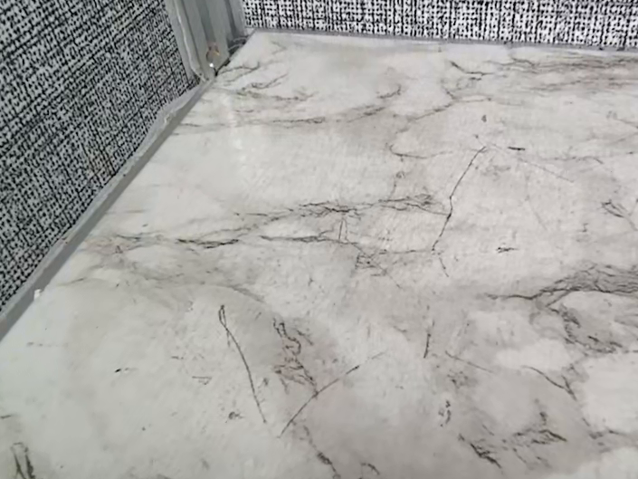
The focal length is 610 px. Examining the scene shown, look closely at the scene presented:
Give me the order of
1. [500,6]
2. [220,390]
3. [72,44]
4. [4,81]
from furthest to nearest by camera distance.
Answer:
[500,6], [72,44], [4,81], [220,390]

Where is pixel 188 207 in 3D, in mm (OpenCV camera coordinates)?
(-65, -14, 321)

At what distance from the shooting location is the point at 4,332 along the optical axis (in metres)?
0.277

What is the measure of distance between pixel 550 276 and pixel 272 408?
12.8 cm

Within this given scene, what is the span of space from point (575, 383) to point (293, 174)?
17.6cm

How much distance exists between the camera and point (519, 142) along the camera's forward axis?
321 millimetres

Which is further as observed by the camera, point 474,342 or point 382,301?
point 382,301

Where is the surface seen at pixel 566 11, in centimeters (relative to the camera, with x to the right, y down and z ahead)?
(17.4, -14.8, 41.5)

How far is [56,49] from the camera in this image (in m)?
0.389

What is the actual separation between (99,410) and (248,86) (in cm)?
22.6

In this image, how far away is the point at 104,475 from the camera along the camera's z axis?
0.219 meters

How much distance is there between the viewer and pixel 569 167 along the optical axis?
301 mm

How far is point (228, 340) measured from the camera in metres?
0.254

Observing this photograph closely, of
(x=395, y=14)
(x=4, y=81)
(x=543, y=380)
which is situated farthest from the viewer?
(x=395, y=14)

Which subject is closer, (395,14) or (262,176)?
(262,176)

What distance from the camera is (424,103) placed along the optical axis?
1.182 feet

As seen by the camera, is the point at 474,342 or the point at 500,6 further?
the point at 500,6

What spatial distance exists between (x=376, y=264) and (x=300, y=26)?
0.280 metres

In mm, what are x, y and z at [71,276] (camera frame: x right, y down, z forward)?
(-113, 17, 296)

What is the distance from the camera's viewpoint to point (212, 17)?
1.590ft

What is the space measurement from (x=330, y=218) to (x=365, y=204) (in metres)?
0.019

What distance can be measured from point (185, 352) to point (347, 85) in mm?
203

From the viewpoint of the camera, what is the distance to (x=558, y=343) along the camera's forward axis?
22.7cm
